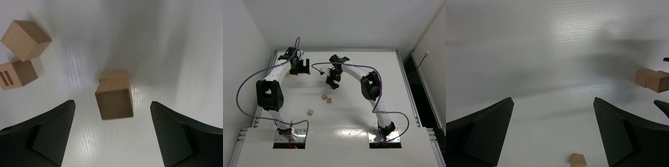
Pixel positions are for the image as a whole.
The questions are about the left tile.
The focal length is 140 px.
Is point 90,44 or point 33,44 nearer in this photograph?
point 33,44

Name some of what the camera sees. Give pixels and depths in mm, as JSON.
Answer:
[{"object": "wood block tower", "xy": [114, 98], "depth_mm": 116}]

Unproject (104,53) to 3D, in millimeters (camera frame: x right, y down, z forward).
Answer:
(-11, -38, 161)

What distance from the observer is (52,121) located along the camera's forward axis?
0.323 ft

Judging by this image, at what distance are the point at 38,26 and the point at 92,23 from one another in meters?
0.064

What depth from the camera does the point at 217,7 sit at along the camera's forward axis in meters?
0.131

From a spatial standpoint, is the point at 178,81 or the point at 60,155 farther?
the point at 178,81

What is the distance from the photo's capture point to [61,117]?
0.115m

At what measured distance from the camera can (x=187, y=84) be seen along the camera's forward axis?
0.164 m

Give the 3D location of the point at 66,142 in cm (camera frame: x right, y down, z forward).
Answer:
(-4.5, 5.4, 12.7)

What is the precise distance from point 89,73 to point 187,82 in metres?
0.120

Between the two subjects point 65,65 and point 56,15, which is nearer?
point 56,15

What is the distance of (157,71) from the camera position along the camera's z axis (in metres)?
0.162

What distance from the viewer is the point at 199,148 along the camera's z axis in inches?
2.59

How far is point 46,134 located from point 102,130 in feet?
0.416

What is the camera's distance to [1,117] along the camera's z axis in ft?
0.731

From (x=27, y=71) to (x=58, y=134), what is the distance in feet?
0.347

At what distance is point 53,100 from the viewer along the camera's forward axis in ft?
0.646
